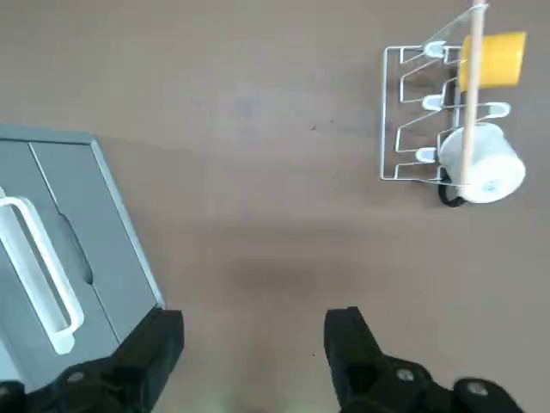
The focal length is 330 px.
The distance from the camera to the spot at column 119, row 274 is 54.6 centimeters.
Comparing the spot at column 467, row 350 and the spot at column 40, row 24, the more distant object is the spot at column 467, row 350.
distance from the spot at column 405, row 92 to the spot at column 422, row 109 is roughly 4.4 centimeters
From the look of it, the spot at column 318, row 214 is 62.0 centimeters from the camera.
The spot at column 405, row 92 is at a depth of 58.3 centimeters.
The camera sees the spot at column 186, row 276 at a depth of 64.1 centimeters.
